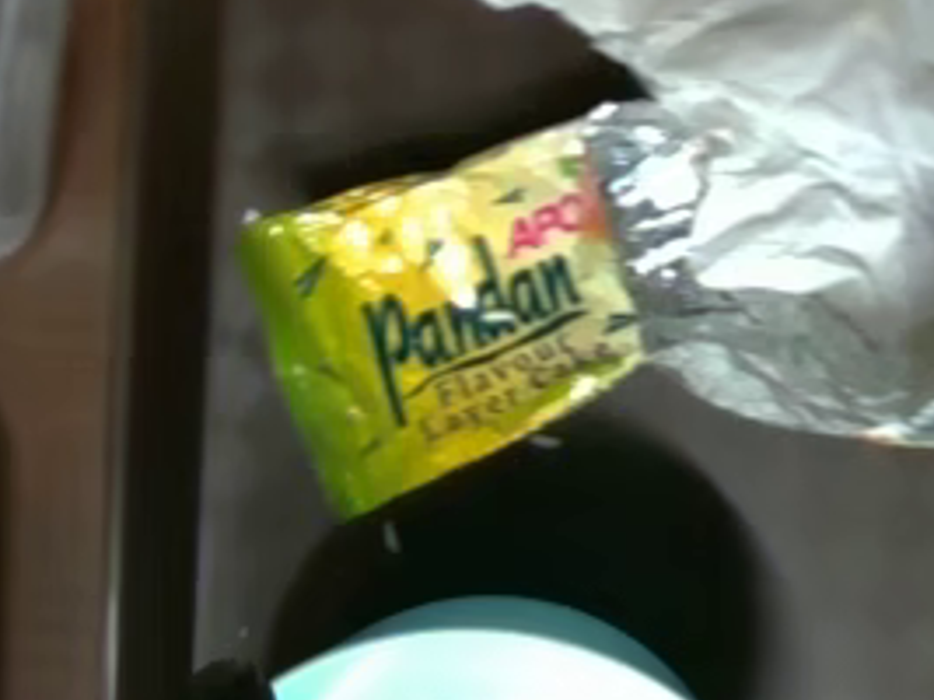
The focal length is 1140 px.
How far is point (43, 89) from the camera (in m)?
0.22
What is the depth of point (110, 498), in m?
0.22
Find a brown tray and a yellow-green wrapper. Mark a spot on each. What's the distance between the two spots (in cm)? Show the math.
Brown tray: at (841, 575), depth ~ 24.1 cm
Yellow-green wrapper: at (442, 299), depth ~ 21.8 cm
Difference across the image ~ 9.9 cm
Depth difference = 24.1 - 21.8 = 2.3 cm
Total distance = sqrt(difference across the image**2 + depth difference**2) = sqrt(9.9**2 + 2.3**2) = 10.2 cm
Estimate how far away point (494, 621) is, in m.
0.21
